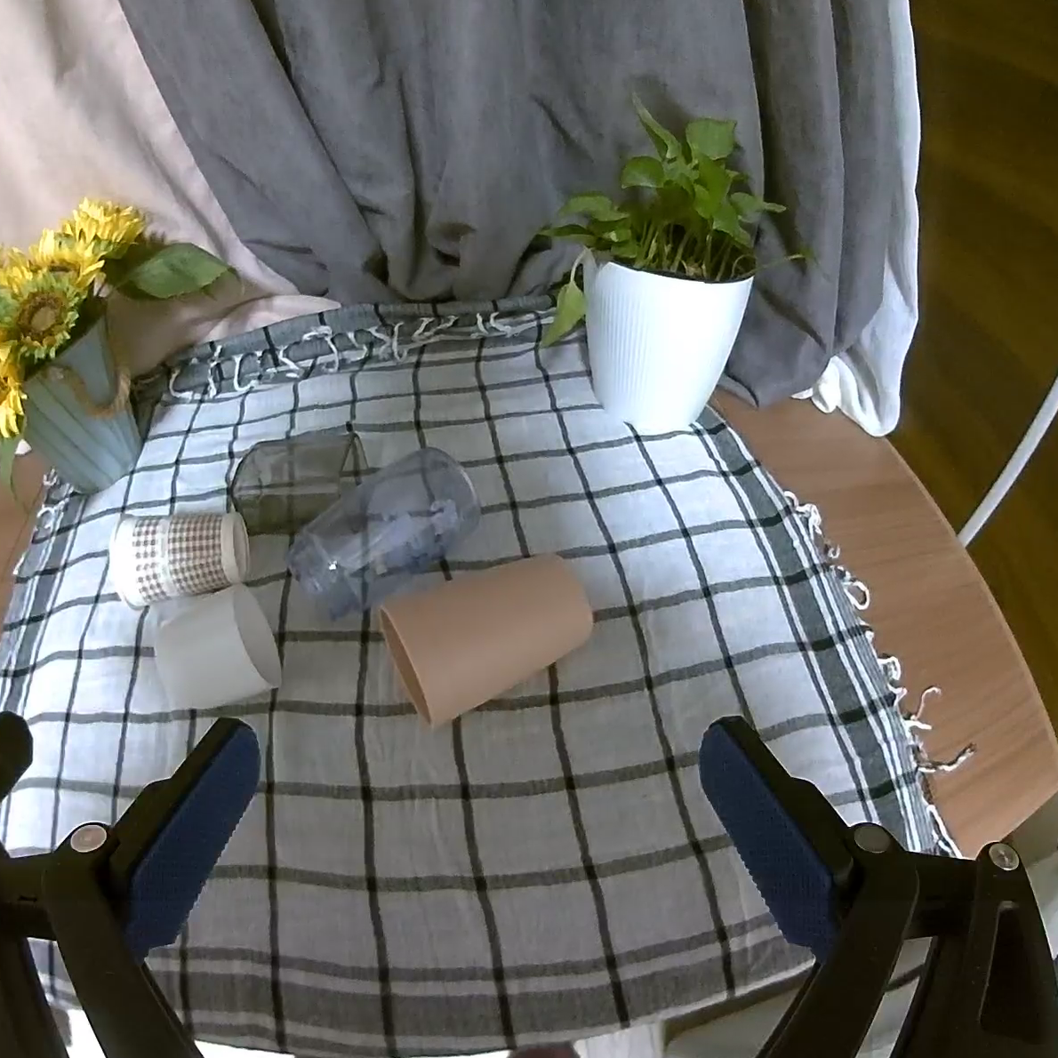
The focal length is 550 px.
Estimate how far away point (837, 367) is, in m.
0.460
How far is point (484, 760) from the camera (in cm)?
30.2
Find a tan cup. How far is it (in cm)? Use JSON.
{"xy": [468, 638], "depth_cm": 27.9}
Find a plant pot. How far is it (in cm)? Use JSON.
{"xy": [660, 333], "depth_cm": 37.9}
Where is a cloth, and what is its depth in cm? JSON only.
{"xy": [516, 875], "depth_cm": 26.0}
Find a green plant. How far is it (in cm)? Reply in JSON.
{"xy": [685, 217], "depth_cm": 33.8}
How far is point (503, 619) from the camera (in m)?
0.288
